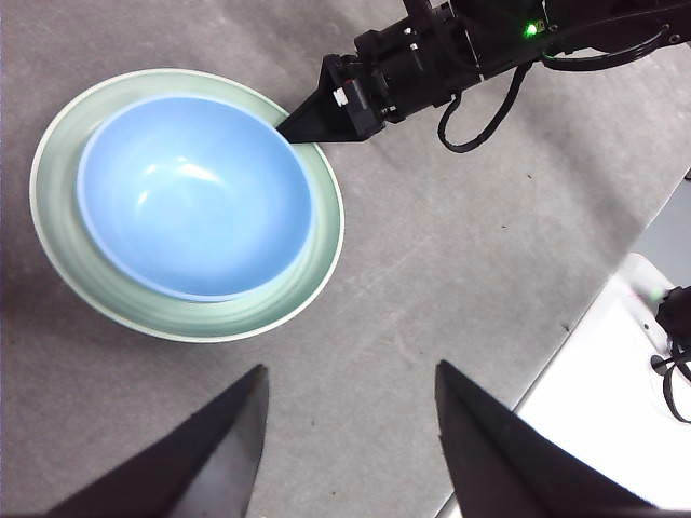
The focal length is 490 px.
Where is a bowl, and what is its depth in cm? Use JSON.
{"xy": [195, 194], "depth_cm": 34.8}
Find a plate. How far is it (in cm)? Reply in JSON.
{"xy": [325, 231], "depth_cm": 36.4}
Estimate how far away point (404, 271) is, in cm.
40.2
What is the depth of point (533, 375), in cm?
40.7
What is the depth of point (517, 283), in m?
0.443
